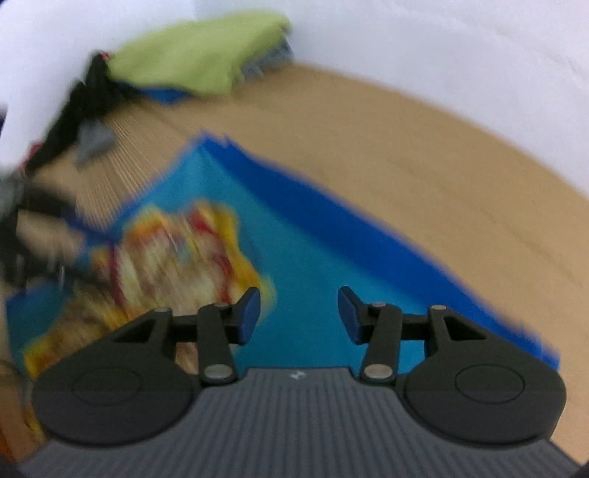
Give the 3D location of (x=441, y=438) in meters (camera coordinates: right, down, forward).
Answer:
(0.026, 0.034, 0.036)

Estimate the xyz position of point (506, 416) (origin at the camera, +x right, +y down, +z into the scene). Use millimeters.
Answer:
(42, 34, 36)

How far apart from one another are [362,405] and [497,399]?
1.23 inches

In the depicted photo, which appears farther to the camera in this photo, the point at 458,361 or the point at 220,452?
the point at 458,361

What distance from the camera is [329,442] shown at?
1.52 inches

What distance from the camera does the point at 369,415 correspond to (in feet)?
0.14

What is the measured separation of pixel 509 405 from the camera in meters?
0.04

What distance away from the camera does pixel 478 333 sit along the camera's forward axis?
0.07 m

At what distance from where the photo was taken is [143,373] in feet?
0.17

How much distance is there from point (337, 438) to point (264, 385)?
2.1 centimetres

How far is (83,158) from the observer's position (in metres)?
0.33

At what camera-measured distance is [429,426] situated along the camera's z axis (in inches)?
1.57

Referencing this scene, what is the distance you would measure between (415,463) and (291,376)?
34mm

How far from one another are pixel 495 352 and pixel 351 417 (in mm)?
46

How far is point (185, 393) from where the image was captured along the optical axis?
0.05m

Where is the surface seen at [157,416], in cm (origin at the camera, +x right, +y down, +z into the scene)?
(-2.8, 3.2, 4.1)

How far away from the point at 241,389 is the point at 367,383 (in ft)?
0.09

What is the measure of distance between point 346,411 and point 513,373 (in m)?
0.04

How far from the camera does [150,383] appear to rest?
5.0 centimetres

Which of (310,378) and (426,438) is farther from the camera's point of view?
(310,378)
